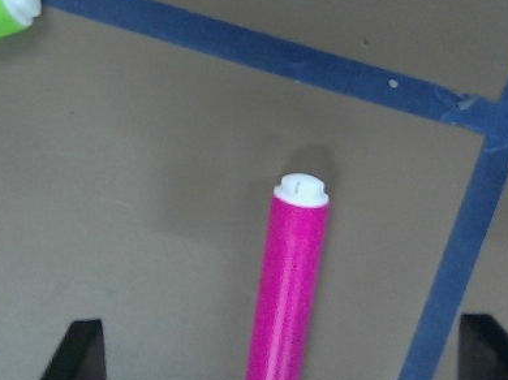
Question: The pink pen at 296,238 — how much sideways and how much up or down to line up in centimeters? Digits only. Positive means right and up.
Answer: [0.5, 2.5]

